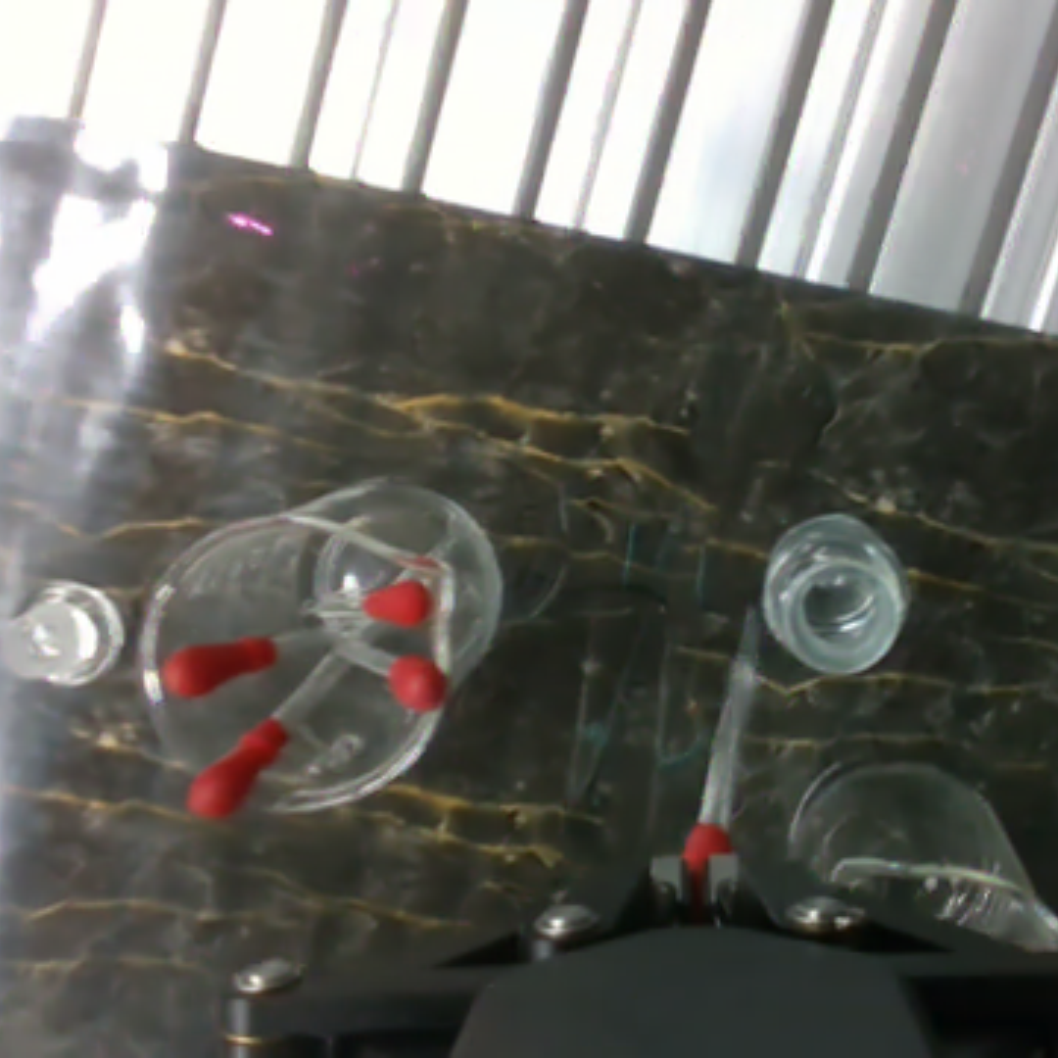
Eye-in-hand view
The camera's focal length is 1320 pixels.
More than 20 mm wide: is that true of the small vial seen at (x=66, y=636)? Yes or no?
Yes
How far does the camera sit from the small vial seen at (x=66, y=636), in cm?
47.3 cm
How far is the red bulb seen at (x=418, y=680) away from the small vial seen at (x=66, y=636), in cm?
19.5 cm
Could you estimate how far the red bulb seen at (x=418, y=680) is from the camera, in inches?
13.8 in
